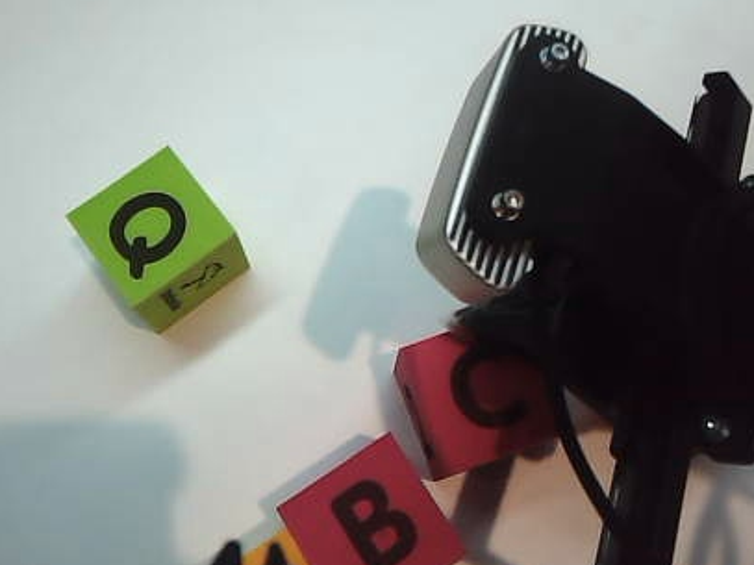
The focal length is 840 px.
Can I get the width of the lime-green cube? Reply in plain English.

Around 51 mm, I'd say.

